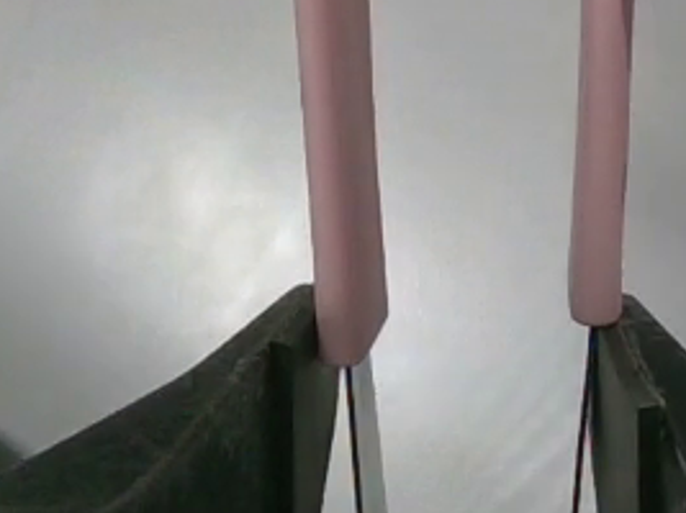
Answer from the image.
1. Tell me the distance from the camera to the surface at (x=201, y=209). Tell me briefly.
Close to 9.9 inches.
2. Tell me the distance from the camera to the surface at (x=612, y=339). Tell me briefly.
Close to 4.6 inches.
3. Tell me the distance from the camera to the surface at (x=561, y=67). Tell me briefly.
Close to 8.7 inches.
4. Tell me the distance from the camera to the surface at (x=240, y=291). Tell me briefly.
Close to 9.9 inches.
5. Tell me the distance from the camera to the surface at (x=289, y=173). Tell me briefly.
Close to 9.6 inches.
6. Tell me the distance from the camera to the surface at (x=39, y=283). Tell me briefly.
Close to 10.4 inches.
7. Tell me the distance between the surface at (x=561, y=67) and the surface at (x=240, y=291). Tell me briefly.
About 3.4 inches, straight-line.
